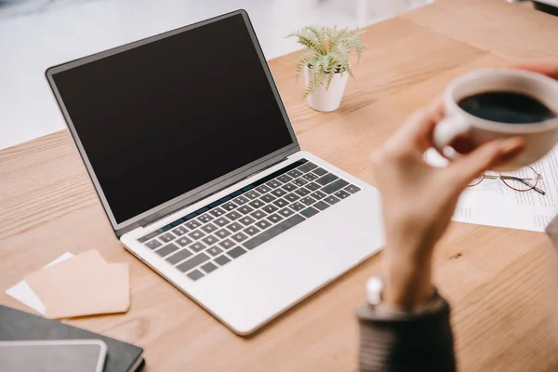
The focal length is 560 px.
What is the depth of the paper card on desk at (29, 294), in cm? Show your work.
Edge pixels: (68, 251), (38, 313)
Actual size ≈ 9.0 cm
Size in the image = sqrt((68 - 38)^2 + (313 - 251)^2) = 69 px
Distance = focal length * actual size / size in the image = 560 * 9.0 / 69 = 73.0 cm
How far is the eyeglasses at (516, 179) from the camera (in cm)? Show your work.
Edge pixels: (470, 184), (546, 194)
Actual size ≈ 13.6 cm
Size in the image = sqrt((546 - 470)^2 + (194 - 184)^2) = 77 px
Distance = focal length * actual size / size in the image = 560 * 13.6 / 77 = 98.9 cm
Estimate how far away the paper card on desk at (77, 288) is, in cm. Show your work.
Edge pixels: (24, 279), (129, 268)
Actual size ≈ 14.3 cm
Size in the image = sqrt((129 - 24)^2 + (279 - 268)^2) = 106 px
Distance = focal length * actual size / size in the image = 560 * 14.3 / 106 = 75.5 cm
